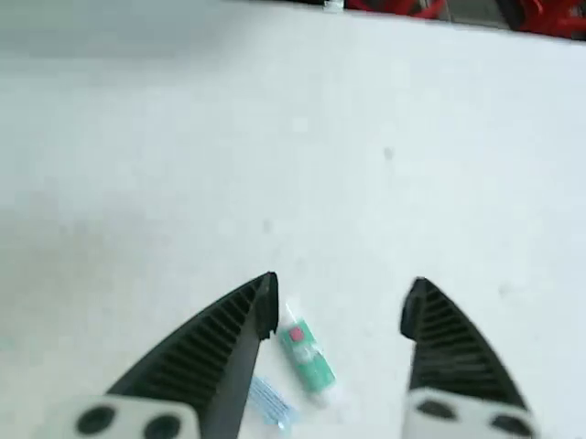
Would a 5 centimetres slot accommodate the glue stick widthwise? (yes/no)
Yes
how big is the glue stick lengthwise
close to 7.0 centimetres
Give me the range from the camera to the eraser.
About 27.1 centimetres from the camera.
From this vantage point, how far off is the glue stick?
Approximately 28.1 centimetres.
